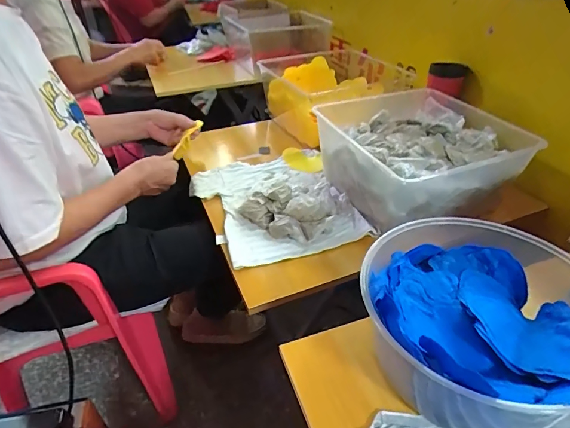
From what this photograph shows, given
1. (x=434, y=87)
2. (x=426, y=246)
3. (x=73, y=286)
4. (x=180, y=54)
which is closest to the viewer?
(x=426, y=246)

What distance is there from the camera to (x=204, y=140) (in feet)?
3.467

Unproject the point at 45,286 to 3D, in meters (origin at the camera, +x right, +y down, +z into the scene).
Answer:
(-0.373, 0.113, 0.590)

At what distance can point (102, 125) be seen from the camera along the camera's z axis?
84.2 cm

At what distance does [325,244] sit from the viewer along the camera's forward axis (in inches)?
24.56

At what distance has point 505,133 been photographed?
69.9cm

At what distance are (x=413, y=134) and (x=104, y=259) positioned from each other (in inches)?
25.54

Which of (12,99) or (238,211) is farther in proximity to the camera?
(238,211)

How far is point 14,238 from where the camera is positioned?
1.611ft

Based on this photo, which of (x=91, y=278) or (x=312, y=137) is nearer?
(x=91, y=278)

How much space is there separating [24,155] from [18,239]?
0.360 ft

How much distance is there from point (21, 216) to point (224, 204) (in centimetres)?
32.9

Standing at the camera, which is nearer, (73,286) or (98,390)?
(73,286)

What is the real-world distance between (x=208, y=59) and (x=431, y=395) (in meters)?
1.398

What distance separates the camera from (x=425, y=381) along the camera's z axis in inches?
13.78

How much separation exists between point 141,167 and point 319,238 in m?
0.354

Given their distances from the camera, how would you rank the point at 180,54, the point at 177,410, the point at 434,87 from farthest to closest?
the point at 180,54, the point at 177,410, the point at 434,87

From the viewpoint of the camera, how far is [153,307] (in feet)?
2.417

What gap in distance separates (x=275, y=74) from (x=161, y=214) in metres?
0.529

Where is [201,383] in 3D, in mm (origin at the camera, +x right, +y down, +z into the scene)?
(-209, 425, 949)

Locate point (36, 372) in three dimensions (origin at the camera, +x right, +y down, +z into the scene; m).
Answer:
(-0.659, 0.419, 1.002)

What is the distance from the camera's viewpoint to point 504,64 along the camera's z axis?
0.905 meters

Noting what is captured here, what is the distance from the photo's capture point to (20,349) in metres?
0.676
